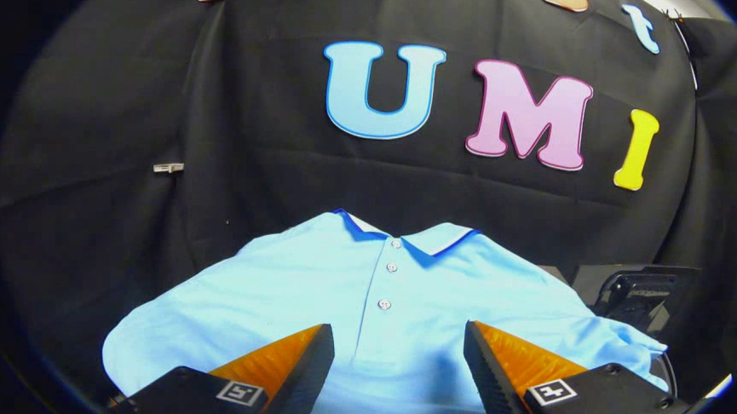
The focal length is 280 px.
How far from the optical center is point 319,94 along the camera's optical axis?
0.831m

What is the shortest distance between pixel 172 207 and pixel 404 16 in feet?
3.854

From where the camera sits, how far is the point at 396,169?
2.835ft

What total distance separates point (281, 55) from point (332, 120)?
348mm

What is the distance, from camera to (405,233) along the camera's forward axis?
0.935 metres

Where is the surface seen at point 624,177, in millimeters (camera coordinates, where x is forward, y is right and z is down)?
(675, 893, -127)

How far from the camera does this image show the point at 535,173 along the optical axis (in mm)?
763

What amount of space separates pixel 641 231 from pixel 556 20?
982 mm

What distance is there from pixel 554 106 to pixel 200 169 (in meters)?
1.309

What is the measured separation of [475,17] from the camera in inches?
24.69

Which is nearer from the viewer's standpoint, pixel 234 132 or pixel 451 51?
pixel 451 51

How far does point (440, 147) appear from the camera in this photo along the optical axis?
0.807 metres

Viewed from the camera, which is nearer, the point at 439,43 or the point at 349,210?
the point at 439,43

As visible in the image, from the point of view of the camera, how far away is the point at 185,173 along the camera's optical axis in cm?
97.6

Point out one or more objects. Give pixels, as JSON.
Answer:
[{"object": "shirt", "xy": [396, 301]}]

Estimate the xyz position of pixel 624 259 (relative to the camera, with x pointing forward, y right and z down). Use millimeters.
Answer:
(770, 1039, 251)

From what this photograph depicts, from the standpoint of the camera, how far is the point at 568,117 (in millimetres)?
671
